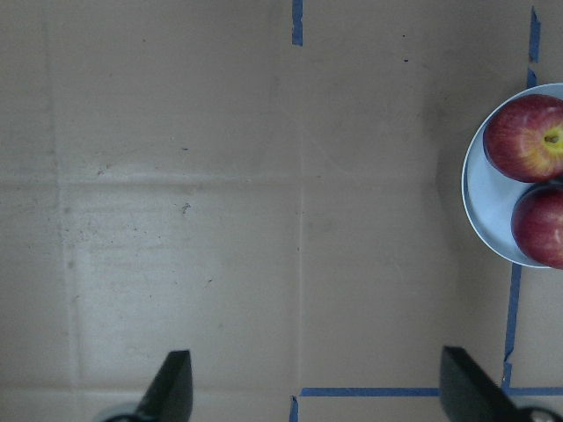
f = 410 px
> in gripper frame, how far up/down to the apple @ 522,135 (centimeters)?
The gripper's vertical error to the apple @ 522,135, expressed in its own frame, is 10.3 centimeters up.
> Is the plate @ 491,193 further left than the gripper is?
No
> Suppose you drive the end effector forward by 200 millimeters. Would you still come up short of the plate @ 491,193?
Yes
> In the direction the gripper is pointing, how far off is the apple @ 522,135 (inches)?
7.8 inches along the approach axis.
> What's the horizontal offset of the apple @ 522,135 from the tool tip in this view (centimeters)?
18.9 centimeters right to line up with the apple @ 522,135.
